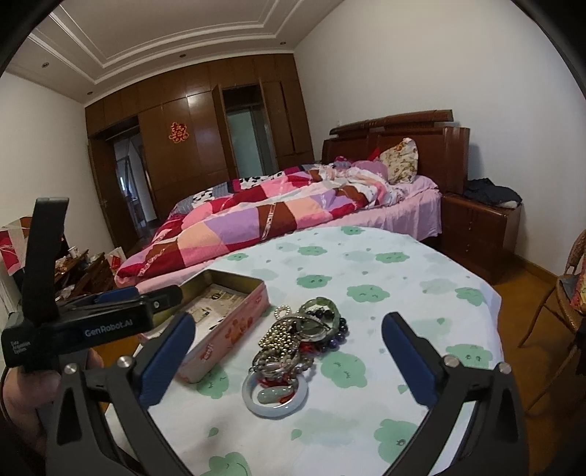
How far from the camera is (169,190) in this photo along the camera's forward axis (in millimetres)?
2997

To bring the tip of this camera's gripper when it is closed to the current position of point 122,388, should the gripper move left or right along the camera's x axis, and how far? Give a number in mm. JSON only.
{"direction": "left", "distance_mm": 55}

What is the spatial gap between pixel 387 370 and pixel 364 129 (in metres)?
2.422

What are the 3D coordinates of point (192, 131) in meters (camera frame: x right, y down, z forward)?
(-1.384, -1.754, 2.799)

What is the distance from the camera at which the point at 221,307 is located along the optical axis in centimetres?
38.1

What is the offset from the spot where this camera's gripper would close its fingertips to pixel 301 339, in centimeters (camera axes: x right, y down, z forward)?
(1.8, 7.6, 13.6)

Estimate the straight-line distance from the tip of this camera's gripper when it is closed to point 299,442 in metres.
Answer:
0.145

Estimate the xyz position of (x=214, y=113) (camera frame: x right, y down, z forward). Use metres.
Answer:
(-1.071, -2.058, 2.805)

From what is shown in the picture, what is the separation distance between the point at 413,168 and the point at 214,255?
4.769 feet

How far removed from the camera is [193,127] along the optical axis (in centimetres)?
278.0

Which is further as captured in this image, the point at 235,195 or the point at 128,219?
the point at 128,219

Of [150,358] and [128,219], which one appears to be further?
[128,219]

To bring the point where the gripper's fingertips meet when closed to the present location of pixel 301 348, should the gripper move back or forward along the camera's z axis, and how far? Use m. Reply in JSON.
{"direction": "forward", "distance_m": 0.127}

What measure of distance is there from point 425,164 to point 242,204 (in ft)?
4.435

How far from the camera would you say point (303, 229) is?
1.106 meters

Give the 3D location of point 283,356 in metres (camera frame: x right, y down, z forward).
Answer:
(-0.003, 0.130, 0.252)

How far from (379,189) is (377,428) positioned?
1.264 metres

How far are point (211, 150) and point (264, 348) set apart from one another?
3355mm

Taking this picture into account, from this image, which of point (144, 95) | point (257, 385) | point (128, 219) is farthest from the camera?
point (128, 219)

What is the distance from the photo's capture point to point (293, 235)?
61.3cm

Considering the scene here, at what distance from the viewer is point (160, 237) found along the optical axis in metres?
1.250

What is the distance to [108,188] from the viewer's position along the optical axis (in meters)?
2.710

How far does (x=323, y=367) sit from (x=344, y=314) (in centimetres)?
10.1

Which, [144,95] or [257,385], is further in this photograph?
[144,95]

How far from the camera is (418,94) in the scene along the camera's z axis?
4.312ft

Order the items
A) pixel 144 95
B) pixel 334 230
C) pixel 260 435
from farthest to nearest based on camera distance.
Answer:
pixel 144 95 → pixel 334 230 → pixel 260 435

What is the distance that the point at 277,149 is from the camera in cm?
326.8
